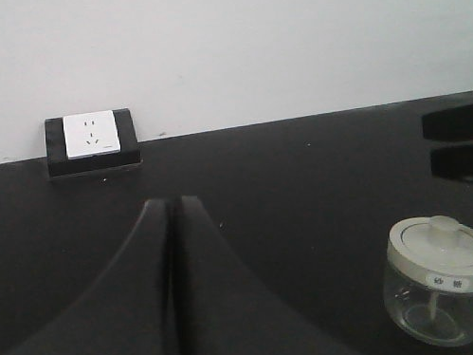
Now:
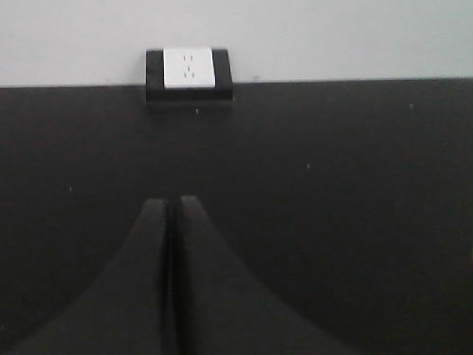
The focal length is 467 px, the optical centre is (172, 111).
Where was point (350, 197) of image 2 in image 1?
[264, 251]
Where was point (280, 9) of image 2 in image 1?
[175, 65]
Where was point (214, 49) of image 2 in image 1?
[116, 111]
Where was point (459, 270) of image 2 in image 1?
[375, 314]
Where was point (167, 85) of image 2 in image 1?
[70, 155]
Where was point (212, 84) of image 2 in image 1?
[117, 148]
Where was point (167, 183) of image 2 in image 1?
[75, 269]
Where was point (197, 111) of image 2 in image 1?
[105, 179]
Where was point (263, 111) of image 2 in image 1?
[172, 169]
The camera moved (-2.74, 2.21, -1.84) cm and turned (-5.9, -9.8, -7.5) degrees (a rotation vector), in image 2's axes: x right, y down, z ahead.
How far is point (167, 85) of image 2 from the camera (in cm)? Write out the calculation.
Same point in image 1: (70, 155)
Lens distortion: small
With the camera's turn undone = (70, 155) rotated by (5.9, 9.8, 7.5) degrees = (150, 98)
Shift in x = 150 - 167 = -17 px
Pixels from centre = 150 - 172 = -22 px
Depth = (focal length * move right - pixels from centre * move ahead) / shift = (467 * (-2.74) - (-22) * (-1.84)) / (-17) = (-1279.58 - 40.48) / (-17) = -1320.06 / (-17) = 77.7 cm
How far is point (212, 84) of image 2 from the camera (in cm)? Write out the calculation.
Same point in image 1: (117, 148)
Lens distortion: small
With the camera's turn undone = (117, 148) rotated by (5.9, 9.8, 7.5) degrees = (196, 98)
Shift in x = 196 - 212 = -16 px
Pixels from centre = 196 - 172 = 24 px
Depth = (focal length * move right - pixels from centre * move ahead) / shift = (467 * (-2.74) - 24 * (-1.84)) / (-16) = (-1279.58 - (-44.16)) / (-16) = -1235.42 / (-16) = 77.2 cm
